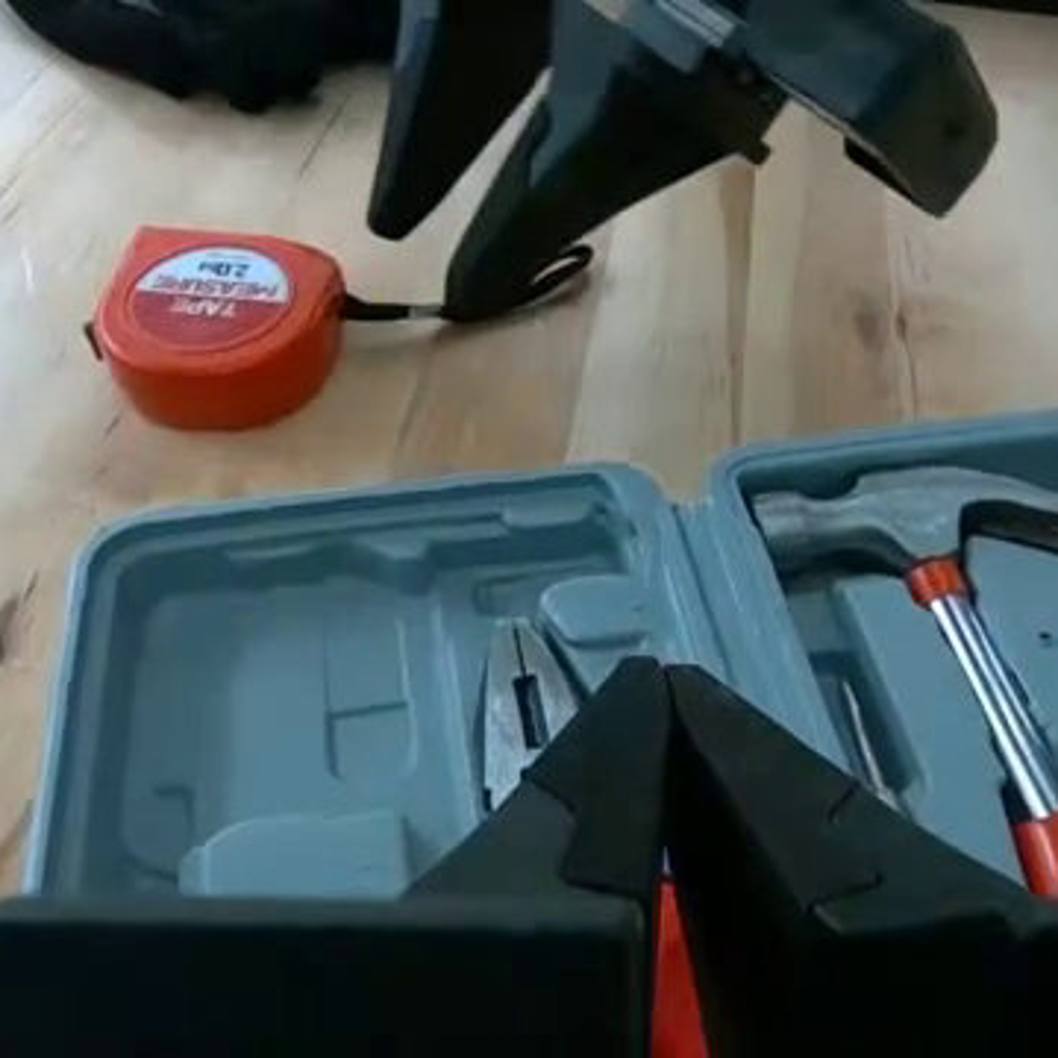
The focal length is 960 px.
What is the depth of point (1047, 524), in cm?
22.5
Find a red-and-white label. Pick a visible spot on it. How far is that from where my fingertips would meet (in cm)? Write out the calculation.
Where the fingertips would meet: at (653, 703), depth ≈ 11.0 cm
Red-and-white label: at (210, 298), depth ≈ 24.2 cm
Forward = object depth - fingertip depth = 24.2 - 11.0 = 13.2 cm
Right of the fingertips ≈ -10.1 cm
Down from the fingertips ≈ -8.0 cm
Distance = √(forward² + right² + down²) = √(13.2² + (-10.1)² + (-8.0)²) = 18.4 cm
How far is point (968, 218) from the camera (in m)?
0.314
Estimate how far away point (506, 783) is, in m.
0.182
